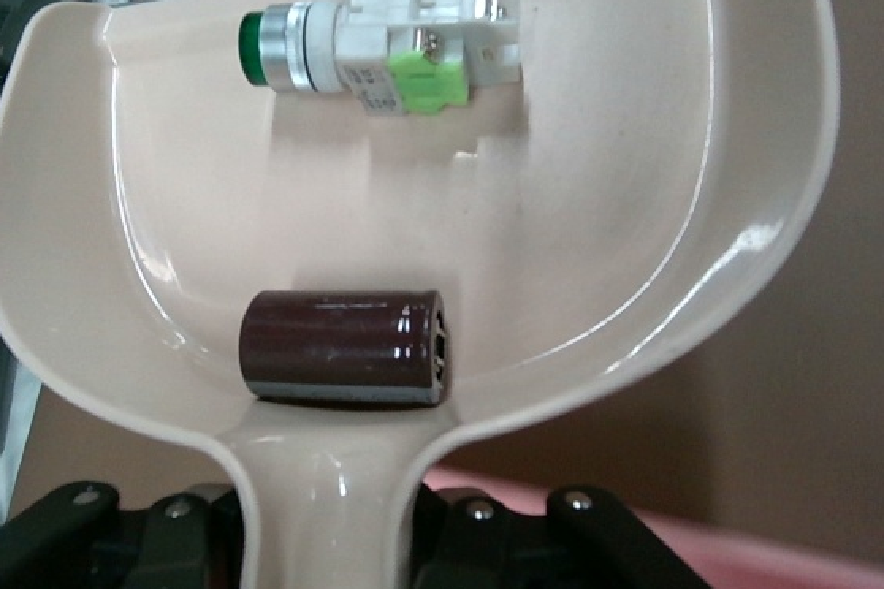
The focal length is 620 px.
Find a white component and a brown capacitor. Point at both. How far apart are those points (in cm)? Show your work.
White component: at (377, 45), depth ≈ 14.9 cm
Brown capacitor: at (342, 347), depth ≈ 13.5 cm
Gap across the image ≈ 7.2 cm
Depth gap = 14.9 - 13.5 = 1.4 cm
Straight-line distance = √(gap across the image² + depth gap²) = √(7.2² + 1.4²) = 7.3 cm
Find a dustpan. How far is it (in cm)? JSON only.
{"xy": [631, 181], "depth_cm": 15.5}
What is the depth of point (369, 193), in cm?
17.4
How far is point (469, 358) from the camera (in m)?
0.15
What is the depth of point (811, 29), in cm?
12.8
